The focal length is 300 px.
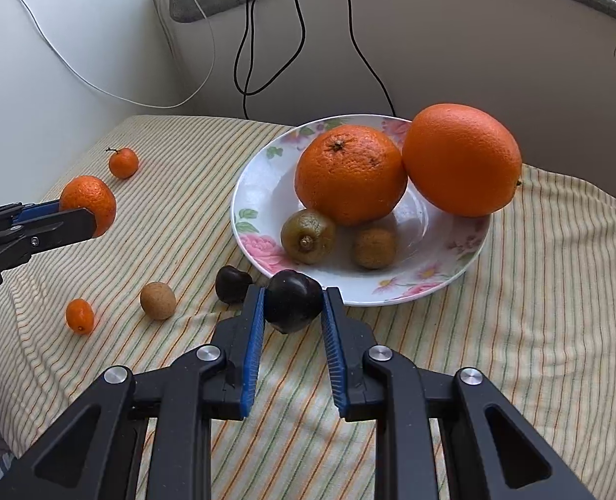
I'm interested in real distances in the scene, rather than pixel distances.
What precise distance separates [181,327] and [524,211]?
10.80 inches

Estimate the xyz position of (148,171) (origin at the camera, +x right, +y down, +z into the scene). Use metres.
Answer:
(-0.182, -0.087, 0.306)

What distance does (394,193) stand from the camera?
179 mm

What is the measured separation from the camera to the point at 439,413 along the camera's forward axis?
70 mm

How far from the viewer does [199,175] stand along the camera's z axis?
11.04 inches

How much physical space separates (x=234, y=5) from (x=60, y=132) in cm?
33.7

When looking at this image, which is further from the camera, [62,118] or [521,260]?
[62,118]

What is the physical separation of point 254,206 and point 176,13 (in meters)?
0.442

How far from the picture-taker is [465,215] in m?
0.160

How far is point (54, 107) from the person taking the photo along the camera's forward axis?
29.9 centimetres

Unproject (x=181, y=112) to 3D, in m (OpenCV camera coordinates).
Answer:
(-0.260, -0.279, 0.538)

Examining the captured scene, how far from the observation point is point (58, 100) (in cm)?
30.0

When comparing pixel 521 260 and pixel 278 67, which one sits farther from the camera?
pixel 278 67

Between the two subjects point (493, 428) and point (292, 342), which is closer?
point (493, 428)

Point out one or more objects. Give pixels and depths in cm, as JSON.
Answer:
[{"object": "brown round fruit", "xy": [158, 299], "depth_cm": 18.1}, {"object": "kumquat", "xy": [80, 315], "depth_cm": 17.8}, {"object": "dark plum", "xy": [293, 300], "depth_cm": 11.2}]

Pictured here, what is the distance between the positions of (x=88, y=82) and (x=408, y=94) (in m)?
0.495

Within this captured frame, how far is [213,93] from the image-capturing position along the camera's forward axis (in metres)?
0.494

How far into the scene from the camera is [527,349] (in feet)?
0.471
